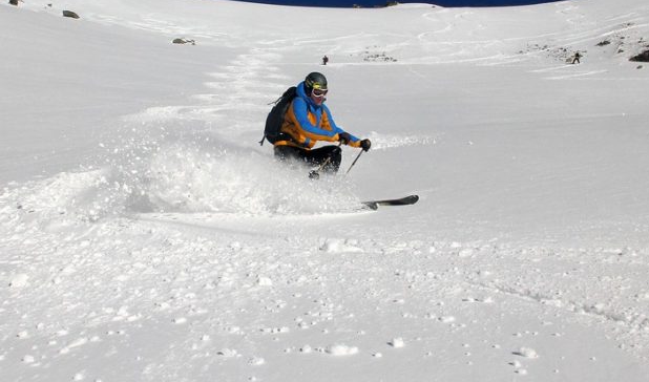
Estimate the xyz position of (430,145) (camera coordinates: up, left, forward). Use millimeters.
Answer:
(696, -1599, 9265)

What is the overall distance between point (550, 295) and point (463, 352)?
0.93m

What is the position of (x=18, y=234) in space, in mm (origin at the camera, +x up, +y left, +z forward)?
(-328, 2310, 4539)

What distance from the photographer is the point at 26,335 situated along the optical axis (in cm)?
294

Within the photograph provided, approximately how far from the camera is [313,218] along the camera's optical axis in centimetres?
557

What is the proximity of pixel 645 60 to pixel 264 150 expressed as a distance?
676 inches

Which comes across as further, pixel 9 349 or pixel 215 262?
pixel 215 262

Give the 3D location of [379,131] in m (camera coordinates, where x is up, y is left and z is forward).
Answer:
(1.04, -0.96, 10.64)

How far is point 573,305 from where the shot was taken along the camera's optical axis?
10.7 ft

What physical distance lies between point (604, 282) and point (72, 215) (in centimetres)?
405

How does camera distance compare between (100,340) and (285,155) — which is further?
(285,155)

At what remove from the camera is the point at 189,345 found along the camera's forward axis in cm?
283

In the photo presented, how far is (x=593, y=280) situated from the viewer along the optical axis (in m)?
3.63

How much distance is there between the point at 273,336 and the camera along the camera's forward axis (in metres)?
2.94

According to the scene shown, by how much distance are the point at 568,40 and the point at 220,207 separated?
26281 mm

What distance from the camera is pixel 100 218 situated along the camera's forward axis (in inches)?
199

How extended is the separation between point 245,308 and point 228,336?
13.9 inches

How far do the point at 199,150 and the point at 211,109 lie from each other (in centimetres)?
598

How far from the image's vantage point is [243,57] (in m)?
27.2

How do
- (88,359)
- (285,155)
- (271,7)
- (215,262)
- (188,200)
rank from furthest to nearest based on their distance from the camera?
(271,7) → (285,155) → (188,200) → (215,262) → (88,359)

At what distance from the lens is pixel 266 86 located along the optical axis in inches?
688

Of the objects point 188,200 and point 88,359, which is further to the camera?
point 188,200

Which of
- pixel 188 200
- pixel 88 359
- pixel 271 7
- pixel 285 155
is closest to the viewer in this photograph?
pixel 88 359
